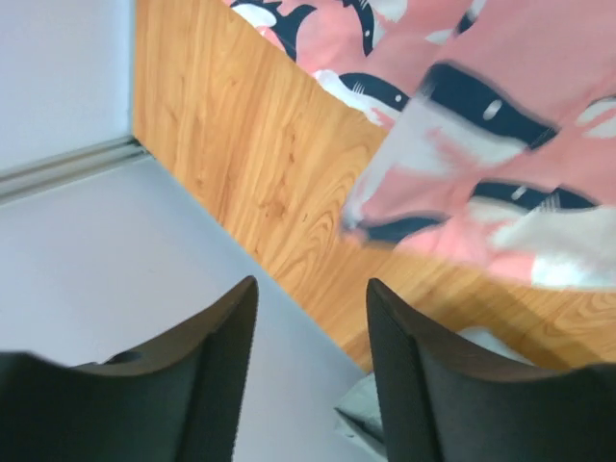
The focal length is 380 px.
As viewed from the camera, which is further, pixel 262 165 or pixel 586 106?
pixel 262 165

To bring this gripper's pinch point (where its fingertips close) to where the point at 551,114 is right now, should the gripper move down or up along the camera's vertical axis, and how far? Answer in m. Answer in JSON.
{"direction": "up", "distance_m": 0.084}

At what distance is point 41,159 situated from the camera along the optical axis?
0.523 meters

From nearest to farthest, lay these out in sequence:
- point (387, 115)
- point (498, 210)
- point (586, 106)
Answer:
point (586, 106) → point (498, 210) → point (387, 115)

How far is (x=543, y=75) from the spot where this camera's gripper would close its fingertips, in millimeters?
160

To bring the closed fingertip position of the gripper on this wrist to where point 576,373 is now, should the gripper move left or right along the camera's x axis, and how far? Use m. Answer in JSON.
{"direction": "right", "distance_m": 0.026}

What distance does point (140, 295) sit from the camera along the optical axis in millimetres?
485

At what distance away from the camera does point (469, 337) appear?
0.283 m

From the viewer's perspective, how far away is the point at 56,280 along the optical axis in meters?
0.459

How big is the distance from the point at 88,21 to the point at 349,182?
0.373 metres

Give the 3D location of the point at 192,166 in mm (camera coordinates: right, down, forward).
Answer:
(-164, -89, 502)

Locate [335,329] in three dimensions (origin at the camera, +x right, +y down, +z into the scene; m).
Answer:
(0.026, 0.117, 0.460)

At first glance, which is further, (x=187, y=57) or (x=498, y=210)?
(x=187, y=57)

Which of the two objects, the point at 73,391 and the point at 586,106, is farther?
the point at 586,106

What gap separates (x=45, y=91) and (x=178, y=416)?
1.793ft

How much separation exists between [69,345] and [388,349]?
448 millimetres

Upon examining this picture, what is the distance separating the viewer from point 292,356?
1.671 feet

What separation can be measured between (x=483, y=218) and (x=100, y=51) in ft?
1.639

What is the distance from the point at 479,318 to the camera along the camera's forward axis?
12.75 inches

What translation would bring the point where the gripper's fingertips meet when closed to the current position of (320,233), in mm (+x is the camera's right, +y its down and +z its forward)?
(7, -21, 254)

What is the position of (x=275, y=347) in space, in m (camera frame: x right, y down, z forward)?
(-0.052, 0.155, 0.508)

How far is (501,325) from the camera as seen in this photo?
1.028 ft

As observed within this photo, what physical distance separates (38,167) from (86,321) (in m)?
0.239

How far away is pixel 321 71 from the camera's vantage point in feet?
0.946

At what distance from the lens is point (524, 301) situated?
0.958 ft

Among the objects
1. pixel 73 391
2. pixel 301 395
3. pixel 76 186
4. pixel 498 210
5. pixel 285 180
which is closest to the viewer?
pixel 73 391
